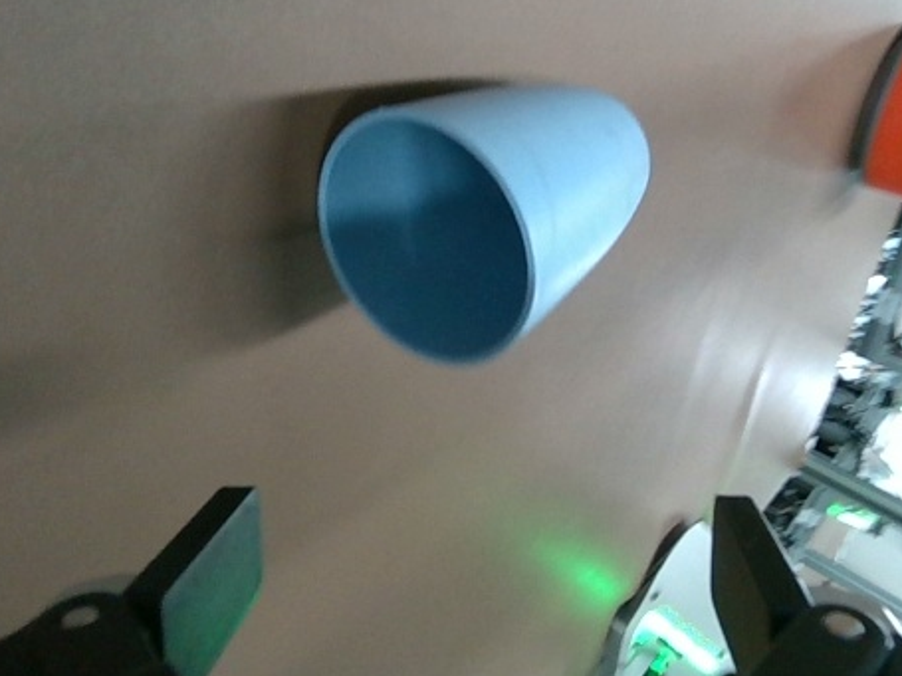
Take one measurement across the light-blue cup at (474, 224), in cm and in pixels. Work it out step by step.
True size ≈ 10.8 cm
Edges: (327, 254), (642, 191)
Size in the image = sqrt((642 - 327)^2 + (254 - 191)^2) = 321 px
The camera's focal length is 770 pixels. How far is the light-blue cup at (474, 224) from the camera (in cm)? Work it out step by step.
Distance = focal length * true size / size in the image = 770 * 10.8 / 321 = 25.9 cm
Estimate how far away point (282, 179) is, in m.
0.221
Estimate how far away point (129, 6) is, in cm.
16.9
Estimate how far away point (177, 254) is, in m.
0.201
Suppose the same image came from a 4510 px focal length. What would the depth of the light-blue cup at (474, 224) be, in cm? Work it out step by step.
Distance = focal length * true size / size in the image = 4510 * 10.8 / 321 = 151.7 cm
